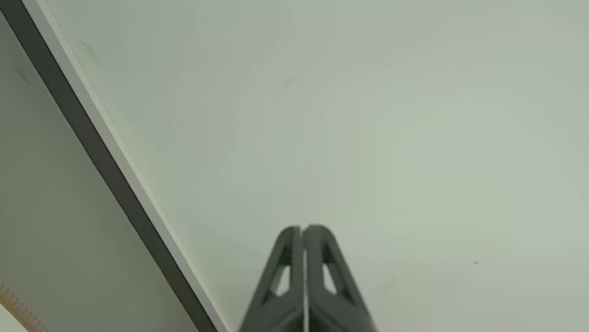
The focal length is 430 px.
Q1. Along the viewing direction, how far away is the surface at (x=498, y=272) in centimeters?
A1. 75.9

Q2. Along the viewing direction, how far away is the surface at (x=203, y=23) in centimeters?
A2. 61.3

Q3. Along the viewing direction, how far away is the surface at (x=308, y=152) in centimeters?
A3. 69.0

Q4. Along the viewing direction, how far away is the surface at (x=81, y=14) in centimeters?
A4. 62.6

